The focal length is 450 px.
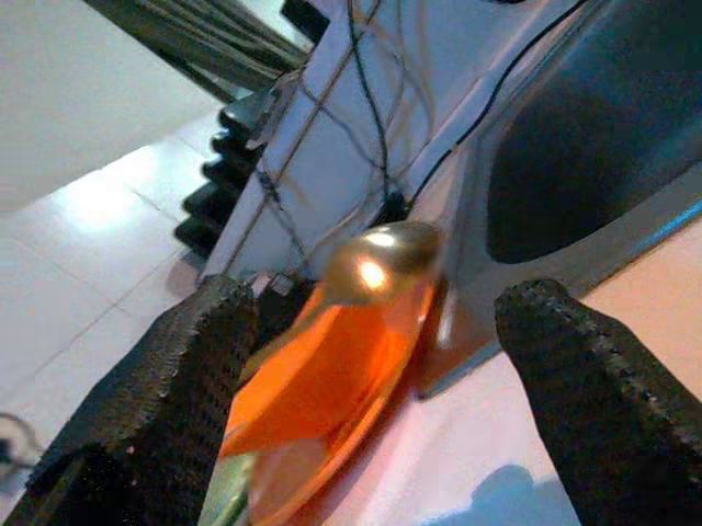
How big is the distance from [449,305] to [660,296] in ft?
0.472

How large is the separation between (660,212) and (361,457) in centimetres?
18.5

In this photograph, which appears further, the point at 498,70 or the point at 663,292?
the point at 498,70

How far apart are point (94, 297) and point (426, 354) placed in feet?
2.558

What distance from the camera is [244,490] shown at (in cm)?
41.3

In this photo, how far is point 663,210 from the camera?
0.491 feet

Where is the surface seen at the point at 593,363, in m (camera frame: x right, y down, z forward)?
(0.040, 0.017, 0.072)

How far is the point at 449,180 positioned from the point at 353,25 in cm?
22.0

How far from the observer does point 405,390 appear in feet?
0.812

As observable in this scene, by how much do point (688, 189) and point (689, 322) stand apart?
0.053 meters

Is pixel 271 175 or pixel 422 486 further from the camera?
pixel 271 175

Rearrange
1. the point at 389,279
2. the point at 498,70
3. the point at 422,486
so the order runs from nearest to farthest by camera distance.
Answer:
1. the point at 422,486
2. the point at 389,279
3. the point at 498,70

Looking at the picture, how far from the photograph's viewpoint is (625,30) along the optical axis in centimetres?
40.3

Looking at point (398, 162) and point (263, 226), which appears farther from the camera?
point (263, 226)

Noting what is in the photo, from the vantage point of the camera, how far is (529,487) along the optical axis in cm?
13.2

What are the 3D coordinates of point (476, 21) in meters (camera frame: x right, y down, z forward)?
(0.147, -0.275, 0.511)

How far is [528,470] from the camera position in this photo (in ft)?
0.446

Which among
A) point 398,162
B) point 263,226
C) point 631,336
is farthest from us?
point 263,226

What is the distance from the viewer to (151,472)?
2.38 inches

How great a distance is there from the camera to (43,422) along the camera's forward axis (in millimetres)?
679

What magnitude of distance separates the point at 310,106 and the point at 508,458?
1.784ft

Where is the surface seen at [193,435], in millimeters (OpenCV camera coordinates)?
(-25, 28, 71)

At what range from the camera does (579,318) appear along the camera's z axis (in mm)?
78
